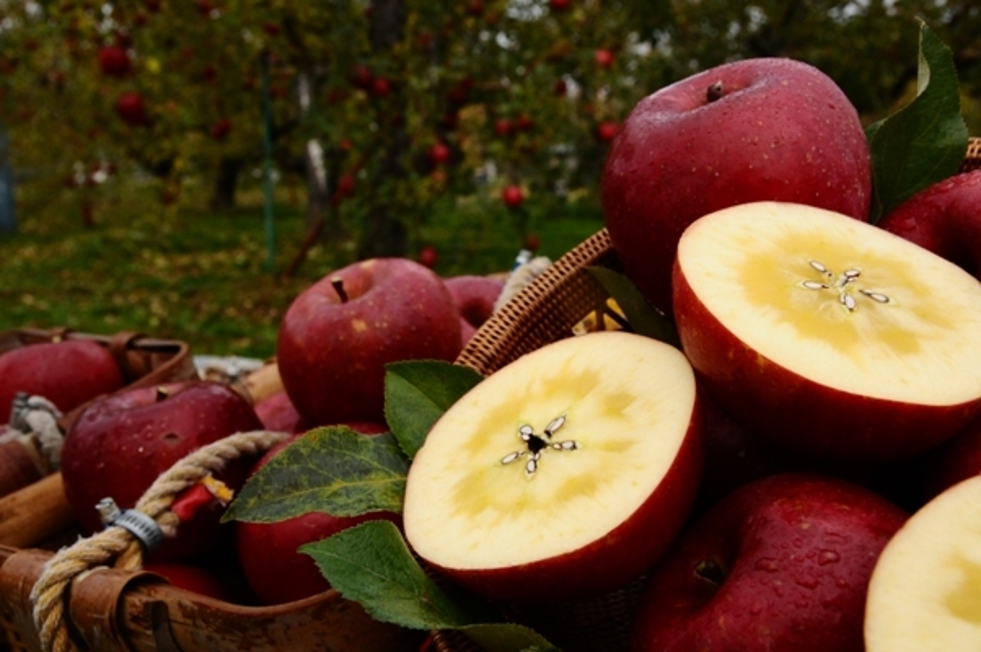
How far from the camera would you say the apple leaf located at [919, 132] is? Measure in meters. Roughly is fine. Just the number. 0.46
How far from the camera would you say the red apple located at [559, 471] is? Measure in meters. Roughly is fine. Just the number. 0.38
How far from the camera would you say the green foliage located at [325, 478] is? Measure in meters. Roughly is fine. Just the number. 0.43
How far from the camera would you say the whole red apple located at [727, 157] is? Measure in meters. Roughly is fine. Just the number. 0.43
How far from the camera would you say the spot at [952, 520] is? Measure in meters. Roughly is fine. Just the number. 0.32
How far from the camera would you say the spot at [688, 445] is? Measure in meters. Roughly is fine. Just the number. 0.37
